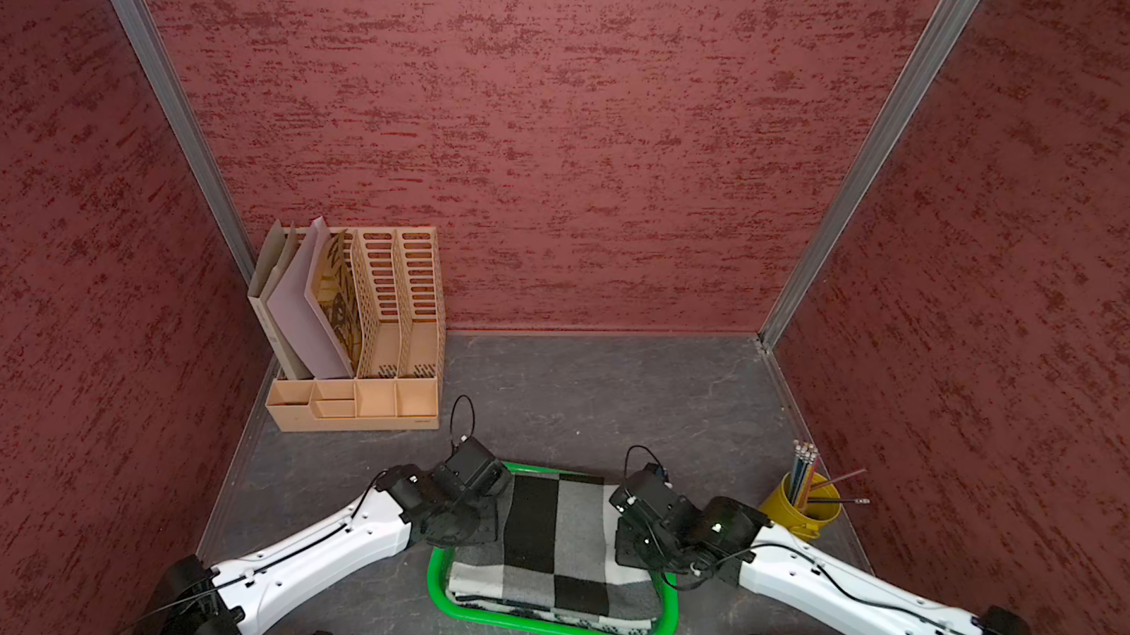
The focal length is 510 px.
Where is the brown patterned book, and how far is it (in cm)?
(335, 285), 102.6 cm
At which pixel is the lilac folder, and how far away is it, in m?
(312, 346), 1.043 m
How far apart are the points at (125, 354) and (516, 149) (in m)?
0.713
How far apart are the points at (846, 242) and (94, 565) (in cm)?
138.1
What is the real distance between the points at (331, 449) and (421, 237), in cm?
47.3
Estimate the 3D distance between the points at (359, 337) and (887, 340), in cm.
100.1
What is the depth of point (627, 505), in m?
0.616
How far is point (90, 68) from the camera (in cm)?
69.2
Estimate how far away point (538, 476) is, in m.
0.870
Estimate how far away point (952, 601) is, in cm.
76.7
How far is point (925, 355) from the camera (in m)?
0.818
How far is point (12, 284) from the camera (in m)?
0.581
